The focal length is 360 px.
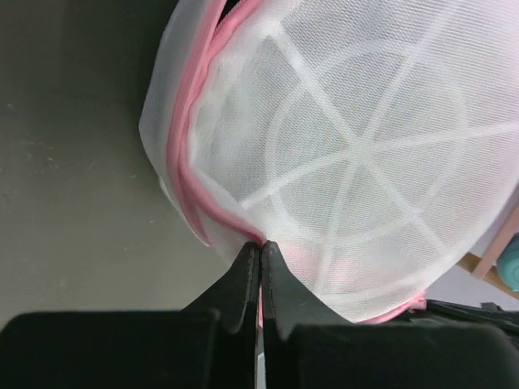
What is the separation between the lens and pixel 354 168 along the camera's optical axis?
0.522 feet

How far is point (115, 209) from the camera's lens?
0.207 m

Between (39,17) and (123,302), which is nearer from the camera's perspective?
(39,17)

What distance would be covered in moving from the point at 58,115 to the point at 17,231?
60 millimetres

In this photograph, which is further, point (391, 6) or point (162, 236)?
point (162, 236)

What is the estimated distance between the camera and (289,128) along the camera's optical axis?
146 millimetres

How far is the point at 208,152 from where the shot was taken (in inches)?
5.64

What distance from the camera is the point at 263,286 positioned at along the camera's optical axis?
9.7 centimetres

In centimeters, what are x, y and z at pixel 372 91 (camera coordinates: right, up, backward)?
(4.8, 4.4, -15.3)

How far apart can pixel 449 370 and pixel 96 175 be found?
7.42 inches

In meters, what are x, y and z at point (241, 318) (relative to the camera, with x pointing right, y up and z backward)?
(-0.004, -0.025, -0.070)

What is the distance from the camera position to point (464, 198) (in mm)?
177

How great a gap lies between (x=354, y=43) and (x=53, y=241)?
175 mm

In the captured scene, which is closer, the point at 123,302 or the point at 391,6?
the point at 391,6

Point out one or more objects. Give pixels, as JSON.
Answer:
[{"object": "mesh dome", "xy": [363, 148]}]

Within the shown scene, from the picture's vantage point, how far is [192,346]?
0.032 m

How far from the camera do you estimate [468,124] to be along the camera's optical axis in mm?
167

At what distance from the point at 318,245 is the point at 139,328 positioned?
0.441 feet
